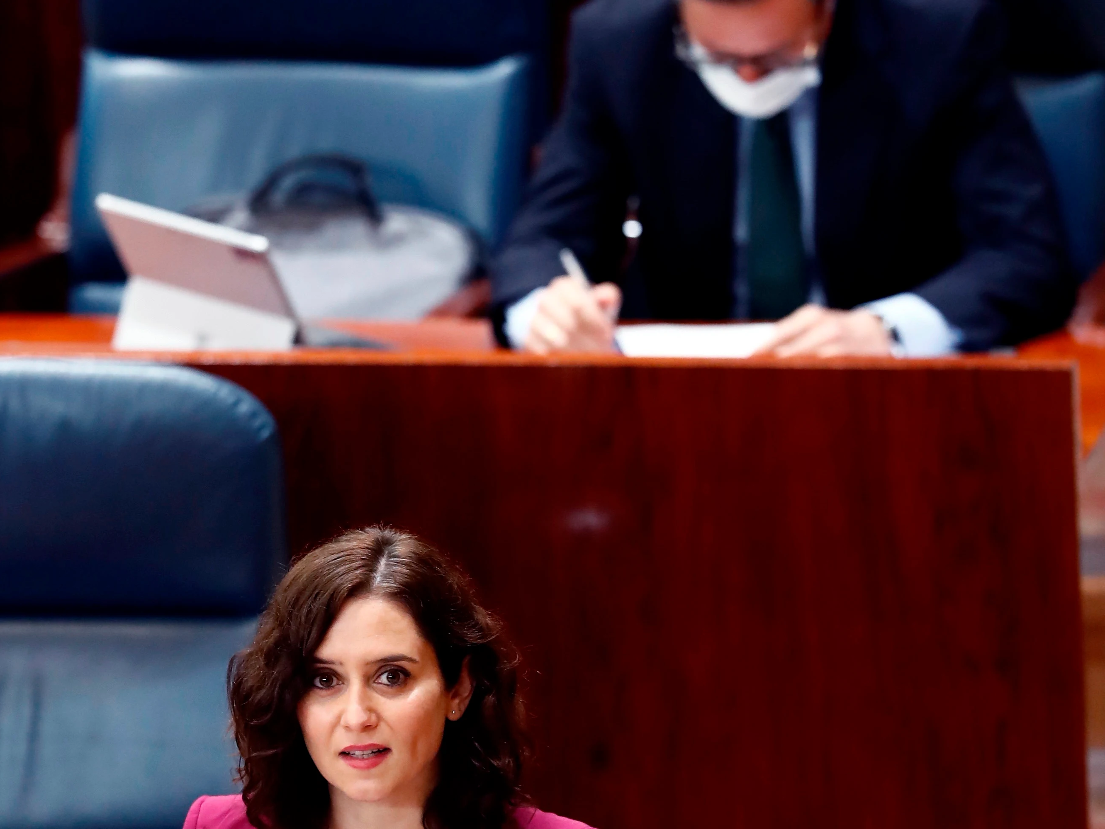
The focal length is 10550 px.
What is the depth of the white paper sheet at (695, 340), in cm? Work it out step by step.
Endpoints: (615, 339), (771, 339)
Real size ≈ 17.2 cm
Size in the image = 771 − 615 = 156 px
Depth = focal length × real size / size in the image = 10550 × 17.2 / 156 = 1163.2 cm
